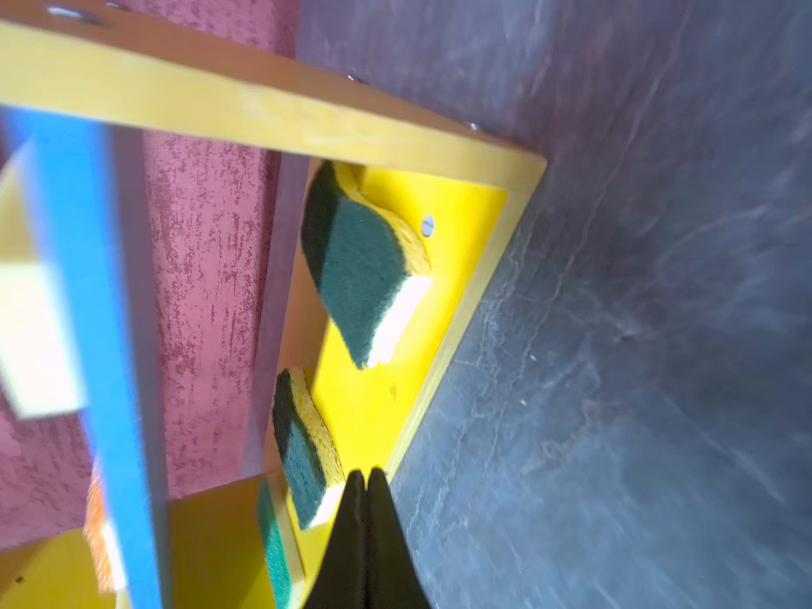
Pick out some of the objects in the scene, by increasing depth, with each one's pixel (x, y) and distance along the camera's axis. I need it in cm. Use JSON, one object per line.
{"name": "green and yellow sponge", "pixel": [370, 271], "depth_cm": 16.9}
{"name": "green and yellow sponge", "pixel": [314, 472], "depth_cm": 25.1}
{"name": "green and yellow sponge", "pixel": [284, 568], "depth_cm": 35.1}

